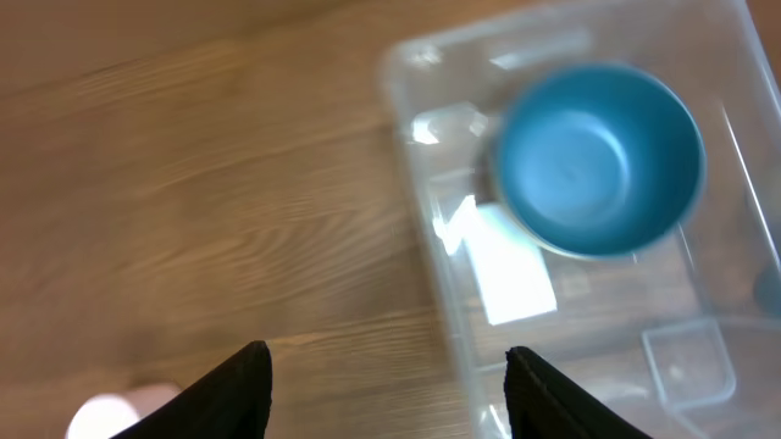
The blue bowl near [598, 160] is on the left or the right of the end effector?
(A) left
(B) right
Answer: (B) right
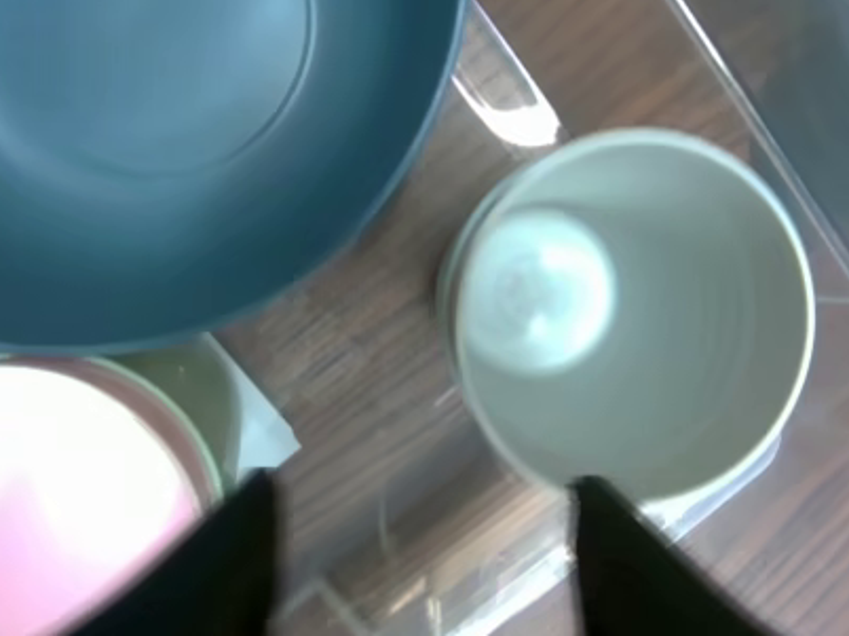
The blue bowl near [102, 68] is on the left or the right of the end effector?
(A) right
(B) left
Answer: (B) left
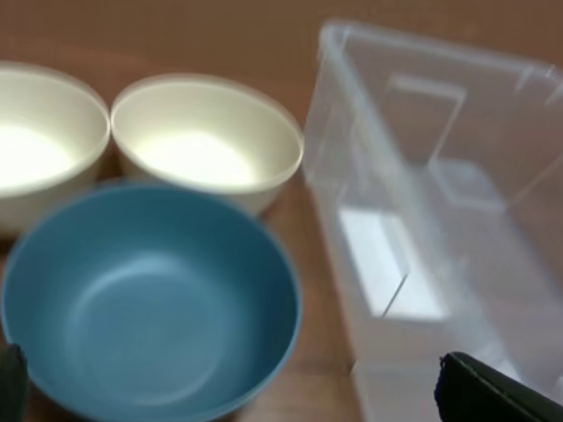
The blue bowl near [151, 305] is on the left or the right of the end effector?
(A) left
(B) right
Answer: (A) left
